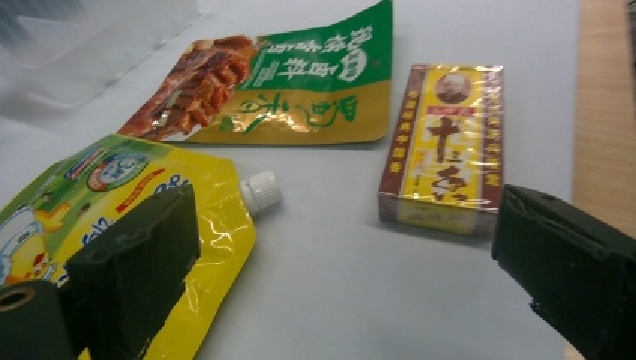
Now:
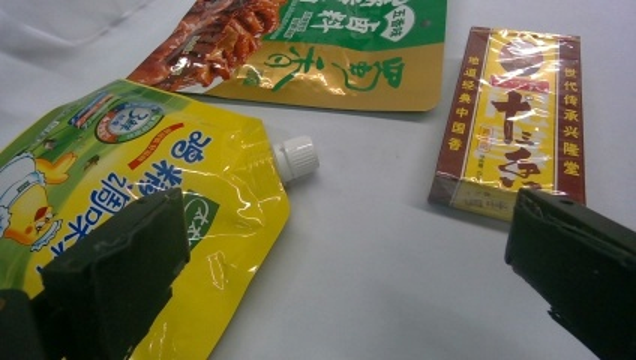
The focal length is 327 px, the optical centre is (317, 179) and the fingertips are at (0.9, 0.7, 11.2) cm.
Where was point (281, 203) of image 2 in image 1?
[248, 231]
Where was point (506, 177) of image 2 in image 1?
[437, 192]
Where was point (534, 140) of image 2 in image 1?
[462, 158]
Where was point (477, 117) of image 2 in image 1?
[415, 142]
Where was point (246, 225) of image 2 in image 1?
[219, 254]
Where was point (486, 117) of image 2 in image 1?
[422, 142]
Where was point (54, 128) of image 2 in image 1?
[52, 182]
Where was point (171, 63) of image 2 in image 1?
[156, 116]
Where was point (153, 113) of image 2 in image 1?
[139, 162]
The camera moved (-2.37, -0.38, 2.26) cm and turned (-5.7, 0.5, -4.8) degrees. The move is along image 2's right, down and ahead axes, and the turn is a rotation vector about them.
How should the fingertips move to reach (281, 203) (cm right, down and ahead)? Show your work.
In image 1: (248, 231)
Lens distortion: small
Without the rotation = (248, 231) rotated by (5.7, -0.5, 4.8) degrees = (243, 192)
Disparity in x = 243 - 281 = -38 px
Pixels from centre = 243 - 317 = -74 px
Depth = (focal length * move right - pixels from centre * move ahead) / disparity = (327 * (-2.37) - (-74) * 2.26) / (-38) = (-774.99 - (-167.24)) / (-38) = -607.75 / (-38) = 16.0 cm
Right of the camera = (x - centre x) * depth / focal length = (281 - 317) * 16.0 / 327 = -1.8 cm
Down from the camera = (y - centre y) * depth / focal length = (203 - 179) * 16.0 / 327 = 1.2 cm
From the fingertips = (right, down, depth) - fingertips = (-1.8, 1.2, 16.0) - (0.9, 0.7, 11.2) = (-2.7, 0.5, 4.8) cm
If I closed now, would that point be between the fingertips? no
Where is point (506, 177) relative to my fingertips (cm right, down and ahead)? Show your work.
In image 1: (437, 192)
Lens distortion: small
Without the rotation = (437, 192) rotated by (5.7, -0.5, 4.8) degrees = (434, 169)
Disparity in x = 434 - 506 = -72 px
Pixels from centre = 434 - 317 = 117 px
Depth = (focal length * move right - pixels from centre * move ahead) / disparity = (327 * (-2.37) - 117 * 2.26) / (-72) = (-774.99 - 264.42) / (-72) = -1039.41 / (-72) = 14.4 cm
Right of the camera = (x - centre x) * depth / focal length = (506 - 317) * 14.4 / 327 = 8.3 cm
Down from the camera = (y - centre y) * depth / focal length = (177 - 179) * 14.4 / 327 = -0.1 cm
From the fingertips = (right, down, depth) - fingertips = (8.3, -0.1, 14.4) - (0.9, 0.7, 11.2) = (7.4, -0.8, 3.2) cm
If I closed now, would that point be between the fingertips? no
